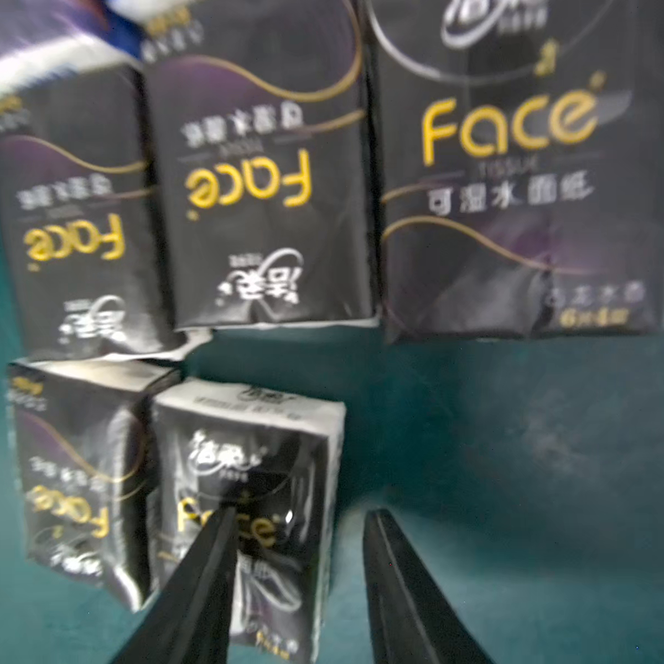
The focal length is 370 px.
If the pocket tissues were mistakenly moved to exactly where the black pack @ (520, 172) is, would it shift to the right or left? right
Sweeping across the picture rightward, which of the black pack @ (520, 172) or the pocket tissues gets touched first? the pocket tissues
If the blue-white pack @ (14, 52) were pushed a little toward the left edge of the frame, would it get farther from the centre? yes
